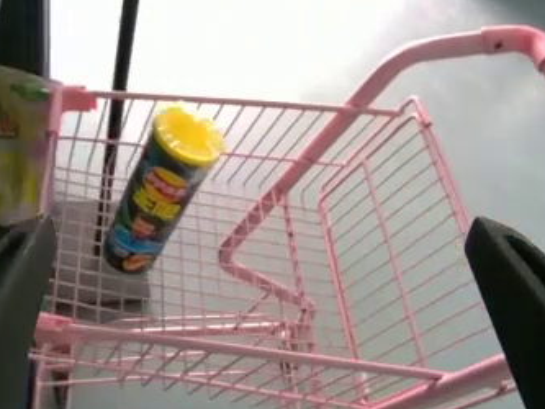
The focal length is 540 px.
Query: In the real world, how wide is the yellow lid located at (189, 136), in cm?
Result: 6.8 cm.
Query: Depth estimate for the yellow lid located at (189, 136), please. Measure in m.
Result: 0.484 m.
